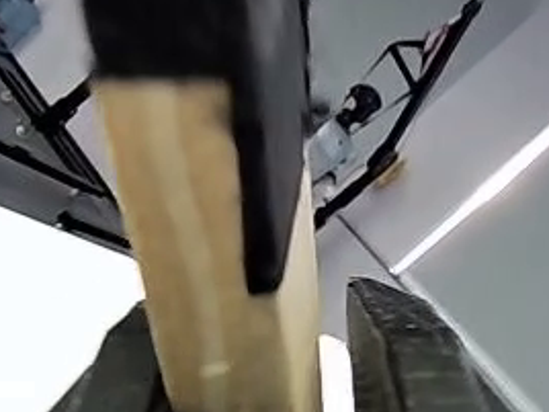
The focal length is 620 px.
- In this picture, how far from the camera is the point at (400, 363)? Use mm. Digits only.
= 64
- Do you think the point at (222, 148) or the point at (125, 343) is closer to the camera?
= point at (222, 148)
- distance camera the point at (189, 328)
Use mm. Digits only.
= 60
- Please tell me the depth of the point at (291, 343) as seen from the camera. Use mm. Digits only.
= 62
- Distance of the point at (89, 21) from the lens? Use mm. Digits only.
= 51
